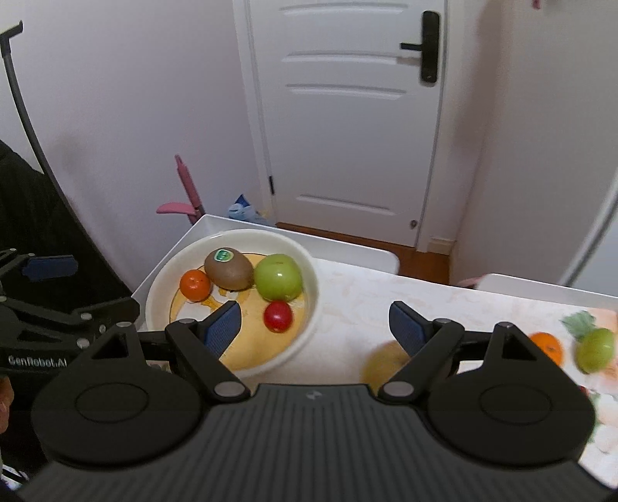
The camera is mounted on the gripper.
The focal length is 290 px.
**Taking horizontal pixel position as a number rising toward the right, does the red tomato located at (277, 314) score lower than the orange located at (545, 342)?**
yes

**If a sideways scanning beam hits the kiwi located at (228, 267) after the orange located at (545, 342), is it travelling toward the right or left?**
left

